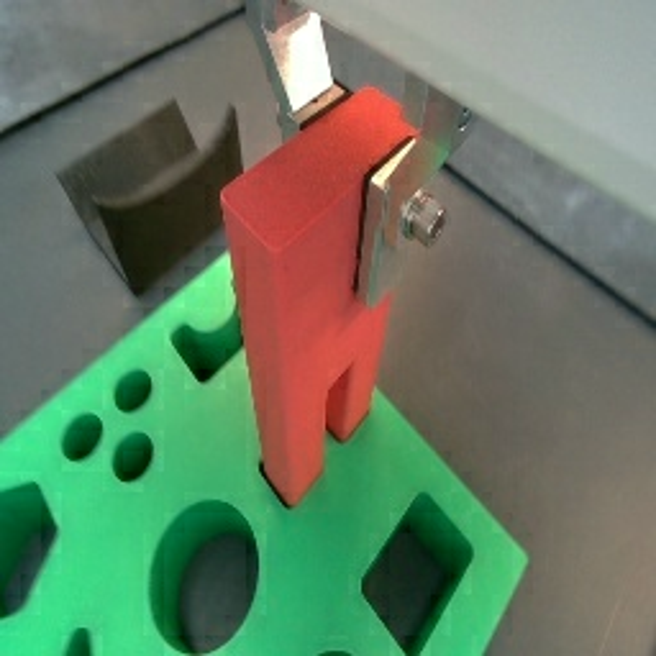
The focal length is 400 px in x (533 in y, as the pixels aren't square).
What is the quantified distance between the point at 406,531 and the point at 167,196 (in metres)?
0.245

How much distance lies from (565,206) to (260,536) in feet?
1.091

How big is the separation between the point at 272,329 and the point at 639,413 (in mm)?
310

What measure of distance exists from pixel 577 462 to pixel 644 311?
0.132m

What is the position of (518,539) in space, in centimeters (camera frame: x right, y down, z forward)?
(12.7, 10.0, 25.5)

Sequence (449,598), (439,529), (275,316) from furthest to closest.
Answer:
1. (439,529)
2. (449,598)
3. (275,316)

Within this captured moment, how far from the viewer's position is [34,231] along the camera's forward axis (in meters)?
0.355

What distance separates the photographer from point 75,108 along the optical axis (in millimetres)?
435

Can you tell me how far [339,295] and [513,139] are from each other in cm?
32.2

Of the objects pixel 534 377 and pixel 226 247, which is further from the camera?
pixel 226 247

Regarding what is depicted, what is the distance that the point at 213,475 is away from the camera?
21.6 cm

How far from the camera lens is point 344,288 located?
0.136 metres

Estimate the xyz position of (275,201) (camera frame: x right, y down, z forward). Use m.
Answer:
(-0.012, -0.025, 0.105)

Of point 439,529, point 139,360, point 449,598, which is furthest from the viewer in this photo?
point 139,360

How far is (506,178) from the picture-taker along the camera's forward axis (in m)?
0.378

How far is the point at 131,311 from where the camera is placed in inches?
12.62

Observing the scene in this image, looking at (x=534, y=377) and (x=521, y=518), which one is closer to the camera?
(x=521, y=518)

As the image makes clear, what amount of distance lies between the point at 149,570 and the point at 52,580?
4.6 cm

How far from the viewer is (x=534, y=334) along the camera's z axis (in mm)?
324

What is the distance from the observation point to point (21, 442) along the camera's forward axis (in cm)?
22.0

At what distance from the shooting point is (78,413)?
0.228m

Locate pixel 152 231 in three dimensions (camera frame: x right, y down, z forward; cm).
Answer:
(-12.8, -5.7, 30.6)

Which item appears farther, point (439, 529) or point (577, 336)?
point (577, 336)
